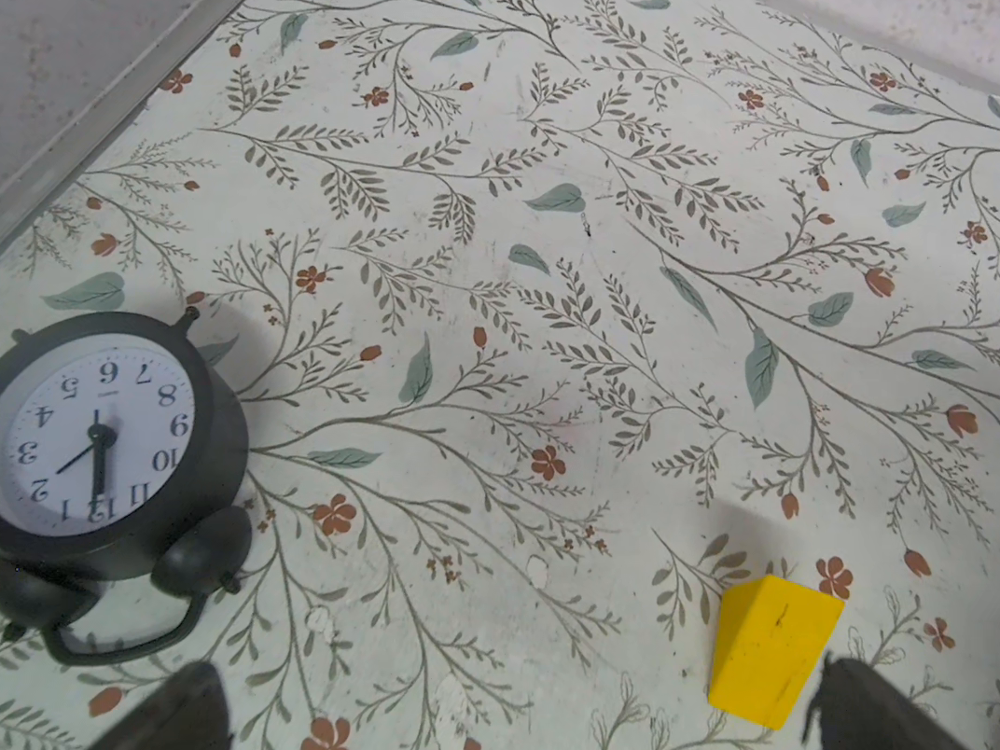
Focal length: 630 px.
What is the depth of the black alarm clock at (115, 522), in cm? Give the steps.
Real size ~ 11.9 cm
Edge pixels: (60, 323), (152, 652)
Size in the image = sqrt((152 - 60)**2 + (652 - 323)**2) = 342 px
Distance = focal length * real size / size in the image = 630 * 11.9 / 342 = 21.9 cm
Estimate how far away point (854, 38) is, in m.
0.42
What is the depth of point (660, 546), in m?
0.26
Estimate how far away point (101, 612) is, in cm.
23.3
